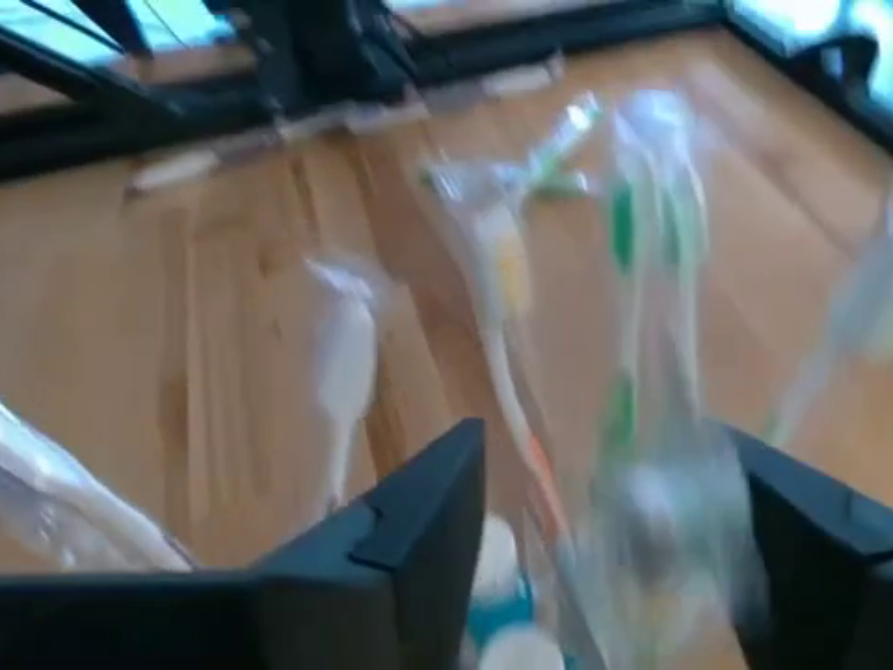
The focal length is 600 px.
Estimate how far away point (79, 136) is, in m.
0.46
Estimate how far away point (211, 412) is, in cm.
31.8
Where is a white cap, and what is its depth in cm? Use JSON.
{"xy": [495, 577], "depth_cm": 16.8}
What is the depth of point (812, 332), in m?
0.34
